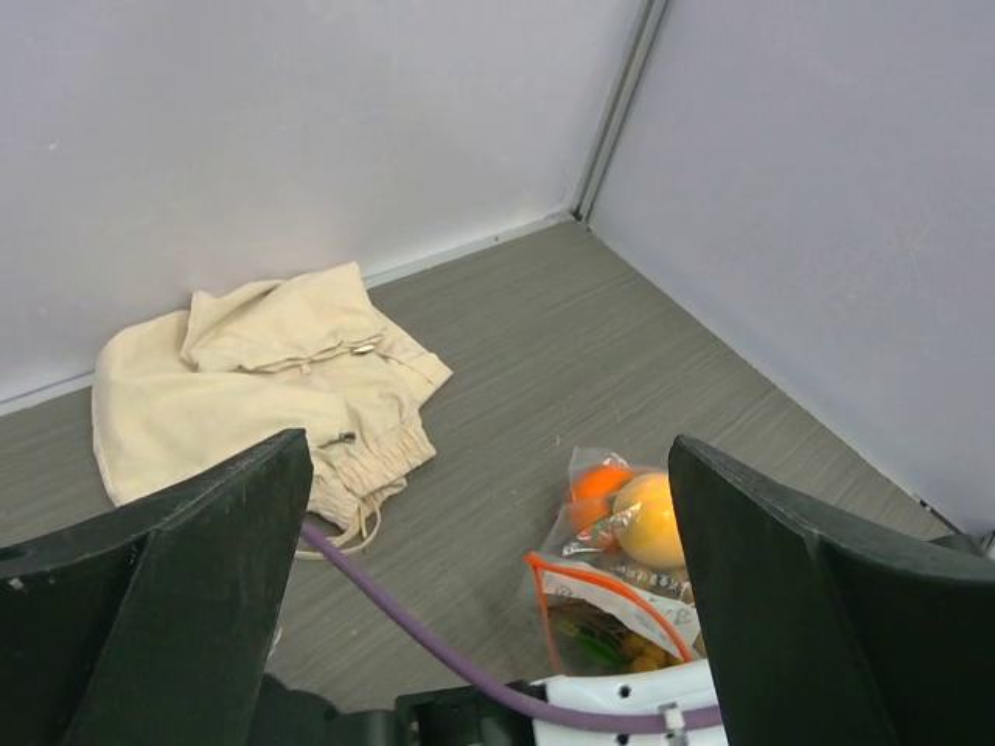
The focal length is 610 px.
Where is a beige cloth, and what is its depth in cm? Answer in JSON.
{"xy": [257, 381], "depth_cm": 58.3}
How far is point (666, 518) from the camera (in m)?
0.49
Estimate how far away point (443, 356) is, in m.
0.73
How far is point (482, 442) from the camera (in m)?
0.66
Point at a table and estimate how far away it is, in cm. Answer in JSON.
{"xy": [515, 334], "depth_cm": 77.9}
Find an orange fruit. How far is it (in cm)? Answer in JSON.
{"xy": [594, 482], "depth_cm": 54.7}
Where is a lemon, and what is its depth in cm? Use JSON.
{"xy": [655, 522], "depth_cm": 49.2}
